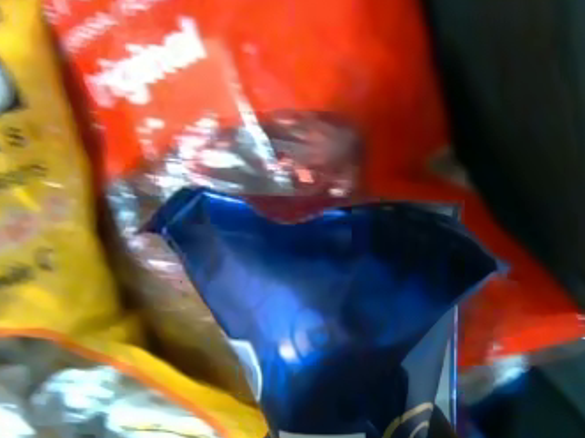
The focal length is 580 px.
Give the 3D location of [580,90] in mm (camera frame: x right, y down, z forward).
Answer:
(52, -23, 99)

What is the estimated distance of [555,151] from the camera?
114 mm

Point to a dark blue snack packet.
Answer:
(336, 362)

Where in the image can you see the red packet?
(264, 73)

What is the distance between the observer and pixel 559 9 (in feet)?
0.307

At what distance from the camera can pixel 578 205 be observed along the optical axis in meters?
0.115

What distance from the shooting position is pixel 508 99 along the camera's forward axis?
4.72 inches

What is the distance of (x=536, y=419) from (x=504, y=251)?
77mm

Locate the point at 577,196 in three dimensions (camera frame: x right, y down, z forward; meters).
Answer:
(0.060, -0.005, 0.115)

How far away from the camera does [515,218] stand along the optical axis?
5.53 inches

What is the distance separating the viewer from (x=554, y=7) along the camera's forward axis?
94mm

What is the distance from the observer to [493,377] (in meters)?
0.169

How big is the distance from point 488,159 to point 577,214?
0.093 feet

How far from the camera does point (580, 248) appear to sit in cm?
12.3
